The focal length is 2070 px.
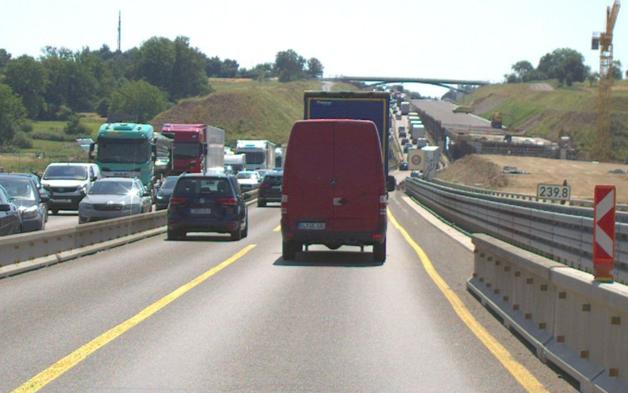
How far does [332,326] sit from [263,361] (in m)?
4.39

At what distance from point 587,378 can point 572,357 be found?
35.2 inches

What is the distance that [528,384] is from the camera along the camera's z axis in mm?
15814

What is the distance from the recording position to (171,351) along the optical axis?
59.6ft

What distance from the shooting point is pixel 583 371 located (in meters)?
15.8

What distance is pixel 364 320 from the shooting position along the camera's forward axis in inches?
881

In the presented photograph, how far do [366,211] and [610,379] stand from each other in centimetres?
2278

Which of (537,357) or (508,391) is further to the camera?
(537,357)

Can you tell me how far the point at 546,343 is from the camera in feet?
61.9

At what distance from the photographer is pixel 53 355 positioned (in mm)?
17483

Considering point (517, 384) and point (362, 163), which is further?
point (362, 163)

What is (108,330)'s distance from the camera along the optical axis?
2048cm

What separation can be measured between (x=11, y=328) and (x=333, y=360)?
410 centimetres

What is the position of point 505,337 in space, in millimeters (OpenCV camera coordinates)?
(1903, 1390, 20668)

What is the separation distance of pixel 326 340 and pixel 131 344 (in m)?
2.12

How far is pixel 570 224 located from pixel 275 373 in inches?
659

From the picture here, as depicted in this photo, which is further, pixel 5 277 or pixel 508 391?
pixel 5 277

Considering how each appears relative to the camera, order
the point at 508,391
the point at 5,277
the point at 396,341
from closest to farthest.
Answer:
the point at 508,391 → the point at 396,341 → the point at 5,277

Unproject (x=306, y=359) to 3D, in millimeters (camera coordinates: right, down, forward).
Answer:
(-69, 1391, 17755)

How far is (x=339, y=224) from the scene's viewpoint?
123ft

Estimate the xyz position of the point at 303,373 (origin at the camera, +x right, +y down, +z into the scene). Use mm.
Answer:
(-86, 1387, 16334)

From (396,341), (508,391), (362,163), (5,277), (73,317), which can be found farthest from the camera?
(362,163)

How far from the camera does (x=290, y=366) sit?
16946 mm
